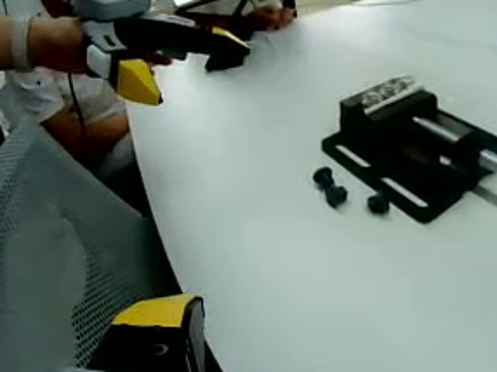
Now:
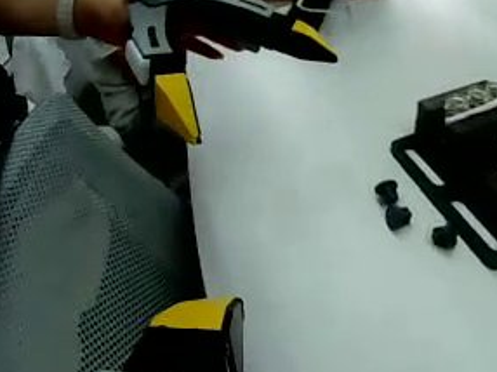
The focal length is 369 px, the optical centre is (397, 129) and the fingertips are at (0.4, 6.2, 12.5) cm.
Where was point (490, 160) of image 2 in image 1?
[408, 139]
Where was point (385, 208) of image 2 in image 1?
[324, 191]
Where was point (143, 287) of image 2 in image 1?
[123, 284]
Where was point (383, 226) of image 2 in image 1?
[323, 205]
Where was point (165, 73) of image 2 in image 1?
[128, 59]
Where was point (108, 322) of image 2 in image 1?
[99, 312]
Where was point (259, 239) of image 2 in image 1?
[217, 227]
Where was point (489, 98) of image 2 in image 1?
[399, 89]
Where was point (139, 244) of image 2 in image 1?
[114, 248]
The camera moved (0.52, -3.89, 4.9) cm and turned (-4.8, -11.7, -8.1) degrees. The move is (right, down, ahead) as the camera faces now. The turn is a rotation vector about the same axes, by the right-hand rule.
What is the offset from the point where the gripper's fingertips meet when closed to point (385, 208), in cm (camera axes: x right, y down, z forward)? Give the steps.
Same point in image 1: (324, 191)
Lens distortion: small
Corrected for the turn = (324, 191) rotated by (4.8, 11.7, 8.1) degrees = (395, 153)
Disparity in y = 153 - 208 = -55 px
Pixels from centre = 153 - 129 = 24 px
Depth = (focal length × move down - pixels from centre × move ahead) / disparity = (369 × (-3.89) - 24 × 4.9) / (-55) = (-1435.41 - 117.6) / (-55) = -1553.01 / (-55) = 28.2 cm
Right of the camera = (x - centre x) × depth / focal length = (385 - 397) × 28.2 / 369 = -0.9 cm
Down from the camera = (y - centre y) × depth / focal length = (208 - 129) × 28.2 / 369 = 6.0 cm
From the fingertips = (right, down, depth) - fingertips = (-0.9, 6.0, 28.2) - (0.4, 6.2, 12.5) = (-1.3, -0.2, 15.7) cm
If I closed now, would that point be between the fingertips? no
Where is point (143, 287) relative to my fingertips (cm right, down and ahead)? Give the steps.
Same point in image 1: (123, 284)
Lens distortion: too large to triangulate
Depth by eye ≈ 20.0 cm
Right of the camera ≈ -18.2 cm
Down from the camera ≈ 11.3 cm
From the fingertips = (right, down, depth) - fingertips = (-18.2, 11.3, 20.0) - (0.4, 6.2, 12.5) = (-18.6, 5.1, 7.5) cm
If I closed now, would that point be between the fingertips? no
